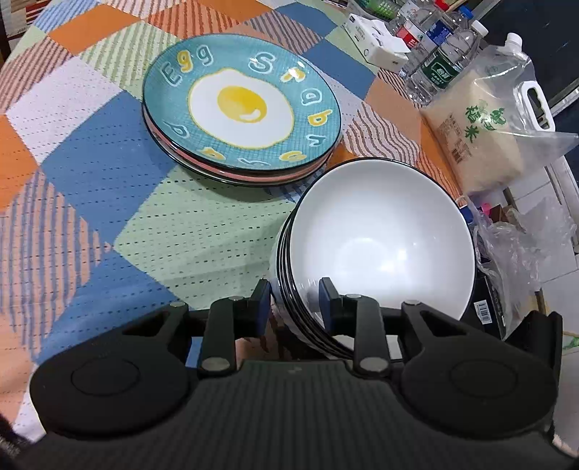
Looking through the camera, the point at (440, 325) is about 3.1 inches away.
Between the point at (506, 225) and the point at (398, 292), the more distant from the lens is the point at (506, 225).
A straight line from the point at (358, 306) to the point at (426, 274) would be 4.2 inches long.
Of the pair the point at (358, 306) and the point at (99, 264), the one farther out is the point at (99, 264).
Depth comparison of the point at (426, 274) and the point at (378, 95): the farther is the point at (378, 95).
